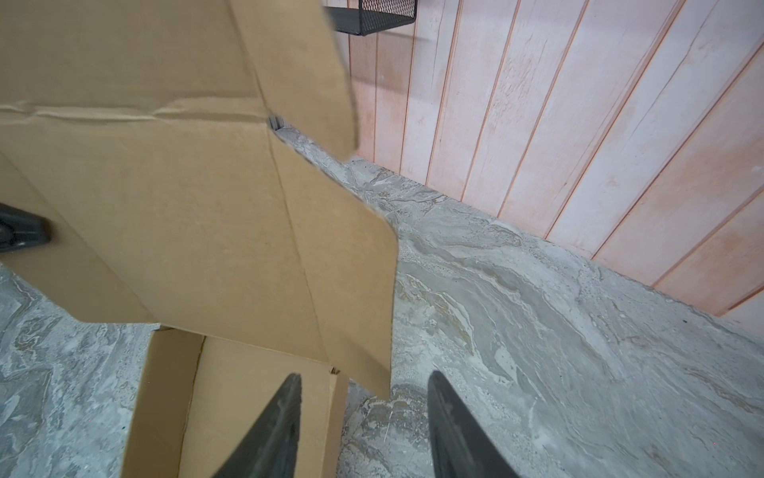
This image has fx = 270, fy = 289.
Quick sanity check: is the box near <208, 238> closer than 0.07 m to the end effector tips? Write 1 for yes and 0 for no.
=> 0
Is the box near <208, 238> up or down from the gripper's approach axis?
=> up
